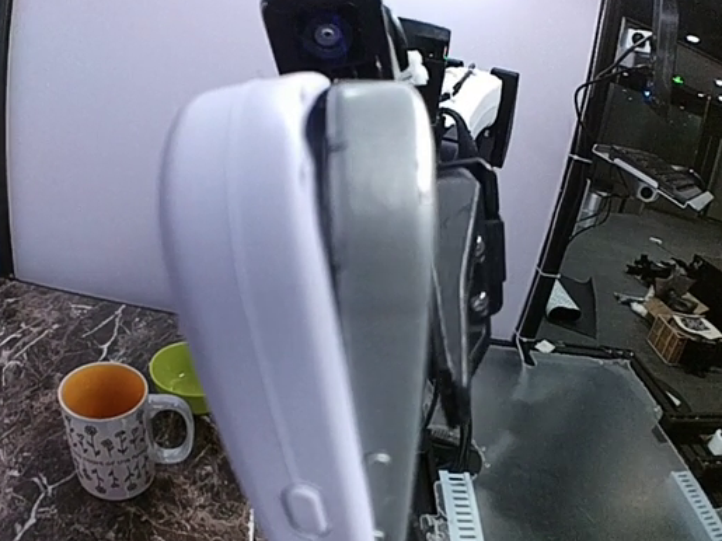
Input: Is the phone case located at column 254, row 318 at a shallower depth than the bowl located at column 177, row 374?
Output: Yep
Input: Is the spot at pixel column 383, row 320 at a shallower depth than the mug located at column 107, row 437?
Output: Yep
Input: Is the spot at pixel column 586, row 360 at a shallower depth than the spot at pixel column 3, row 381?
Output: Nope
